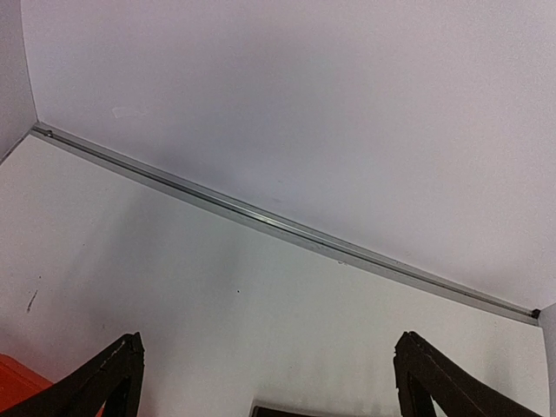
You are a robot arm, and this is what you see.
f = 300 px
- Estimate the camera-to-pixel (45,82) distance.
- ~29.5 cm
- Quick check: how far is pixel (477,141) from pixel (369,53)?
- ~15.0 cm
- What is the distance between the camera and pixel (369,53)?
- ~22.0 cm
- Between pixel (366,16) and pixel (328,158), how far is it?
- ~15.8 cm
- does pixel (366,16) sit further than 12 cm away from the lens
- yes
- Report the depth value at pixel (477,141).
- ~25.3 cm
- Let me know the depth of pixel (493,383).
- ~33.9 cm
